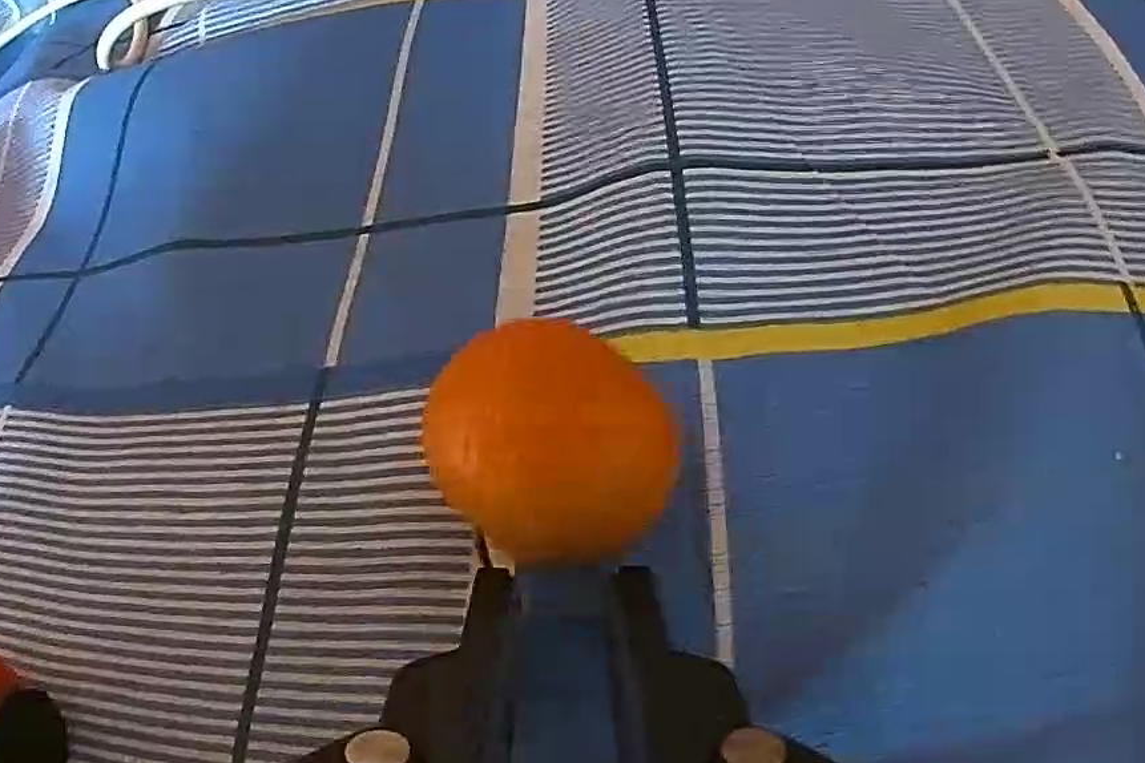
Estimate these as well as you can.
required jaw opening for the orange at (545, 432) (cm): 3.8
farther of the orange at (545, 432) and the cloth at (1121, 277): cloth
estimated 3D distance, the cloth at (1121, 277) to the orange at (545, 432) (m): 0.127
